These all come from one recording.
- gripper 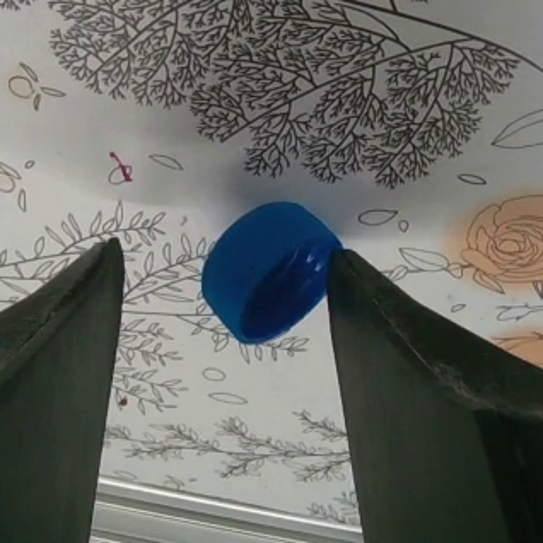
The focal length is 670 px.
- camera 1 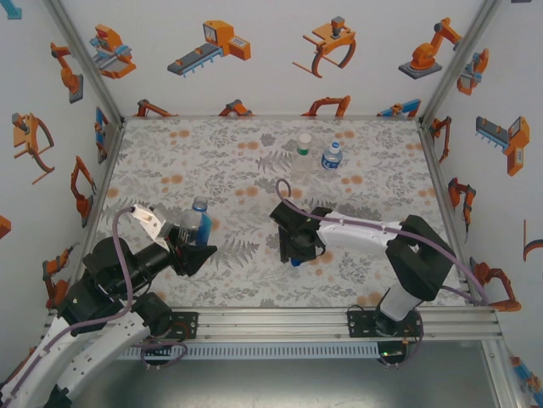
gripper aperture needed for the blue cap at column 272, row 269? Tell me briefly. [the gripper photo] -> 1.2 inches or so.
